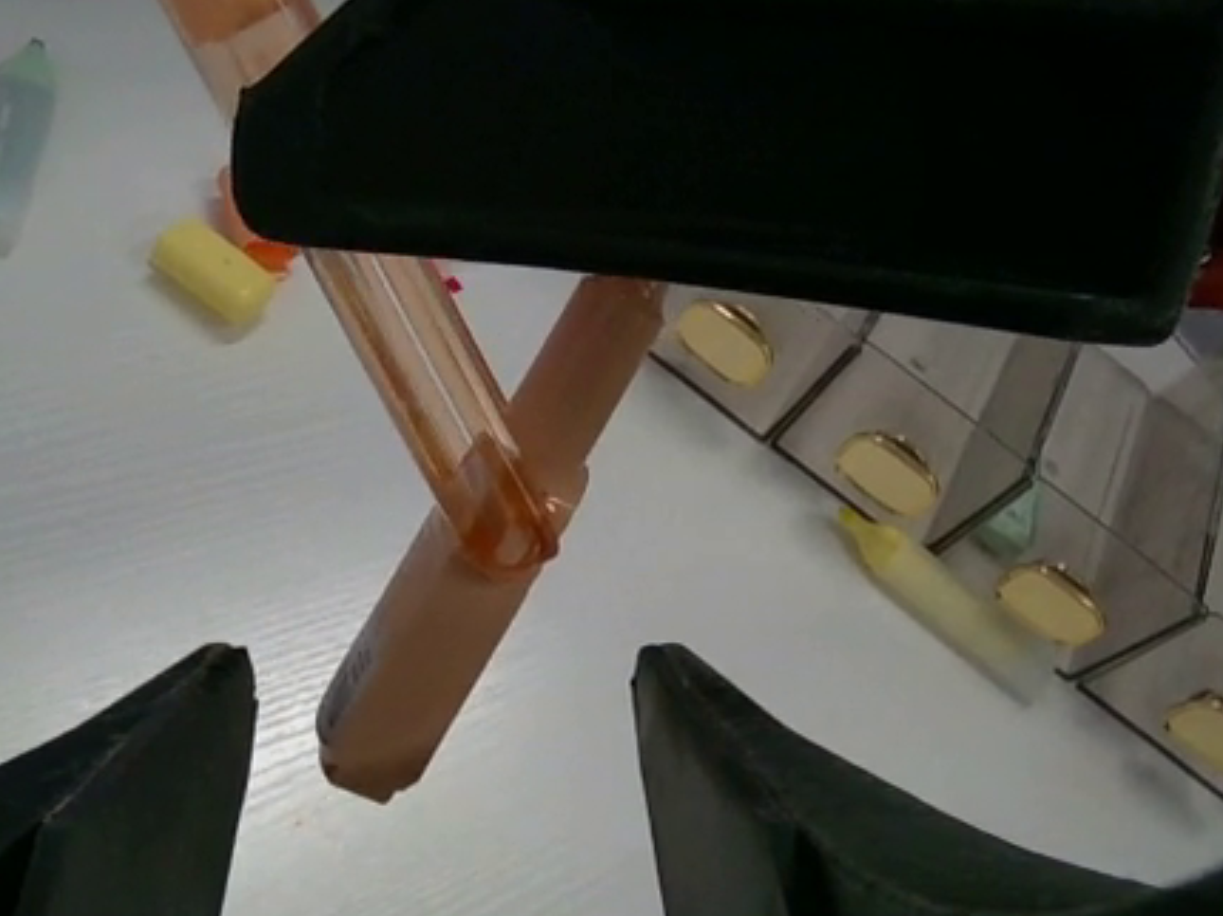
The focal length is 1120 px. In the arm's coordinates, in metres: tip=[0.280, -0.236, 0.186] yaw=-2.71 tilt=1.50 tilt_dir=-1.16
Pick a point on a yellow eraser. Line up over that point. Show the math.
Yellow eraser: pixel (194, 254)
Where the gripper would land: (439, 663)
Gap right in the image ≈ -0.047 m
Gap up in the image ≈ 0.225 m
Image right, in the arm's axes = (cos(yaw), sin(yaw)) = (cos(-2.71), sin(-2.71)) = (-0.908, -0.418)
Image up, in the arm's axes = (-sin(yaw), cos(yaw)) = (0.418, -0.908)
Move = gap right × image right + gap up × image up = -0.047 × (-0.908, -0.418) + 0.225 × (0.418, -0.908) = (0.137, -0.185) m
Target = tip + move = (0.280, -0.236) + (0.137, -0.185) = (0.417, -0.421) m
Length of the move = √(0.137² + (-0.185)²) = 0.230 m
Already lined up (within 0.02 m)? 0.230 ≥ 0.02, so no
